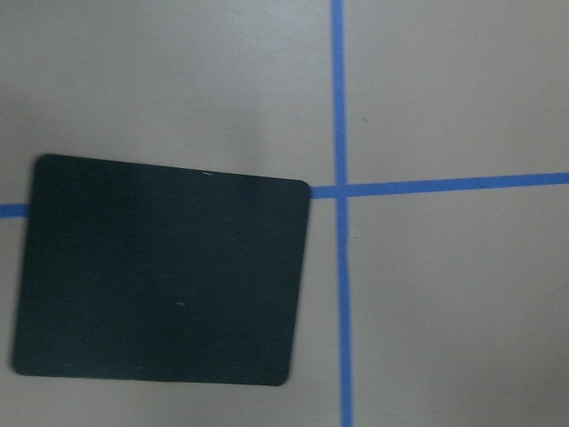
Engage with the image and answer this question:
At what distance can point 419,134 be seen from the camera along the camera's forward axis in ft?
1.138

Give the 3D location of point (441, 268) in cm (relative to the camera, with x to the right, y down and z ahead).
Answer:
(13.0, 4.6, 35.4)

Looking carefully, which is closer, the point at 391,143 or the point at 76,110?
the point at 76,110

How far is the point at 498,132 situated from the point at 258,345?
0.264 metres

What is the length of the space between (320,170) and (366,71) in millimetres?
87

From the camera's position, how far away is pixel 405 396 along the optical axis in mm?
355

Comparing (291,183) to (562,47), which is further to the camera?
(562,47)

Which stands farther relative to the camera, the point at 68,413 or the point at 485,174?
the point at 485,174

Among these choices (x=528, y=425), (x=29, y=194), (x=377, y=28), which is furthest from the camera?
(x=528, y=425)

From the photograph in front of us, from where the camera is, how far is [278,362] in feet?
1.106

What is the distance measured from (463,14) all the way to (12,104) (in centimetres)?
35.4

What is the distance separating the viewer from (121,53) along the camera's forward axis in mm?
313

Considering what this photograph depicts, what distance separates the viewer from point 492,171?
35.7 centimetres

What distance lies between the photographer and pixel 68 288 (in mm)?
314

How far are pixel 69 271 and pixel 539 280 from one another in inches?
15.10

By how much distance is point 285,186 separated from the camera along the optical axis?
0.332 metres

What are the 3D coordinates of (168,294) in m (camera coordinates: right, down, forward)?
(-0.088, 0.061, 0.324)

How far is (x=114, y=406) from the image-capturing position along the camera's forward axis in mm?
321

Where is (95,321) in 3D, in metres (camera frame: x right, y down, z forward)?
(-0.140, 0.080, 0.317)

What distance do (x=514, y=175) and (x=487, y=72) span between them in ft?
0.292

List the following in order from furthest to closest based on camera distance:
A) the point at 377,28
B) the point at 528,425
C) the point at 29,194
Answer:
1. the point at 528,425
2. the point at 377,28
3. the point at 29,194

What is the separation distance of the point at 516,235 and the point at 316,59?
22.4cm

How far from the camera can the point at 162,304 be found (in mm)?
323
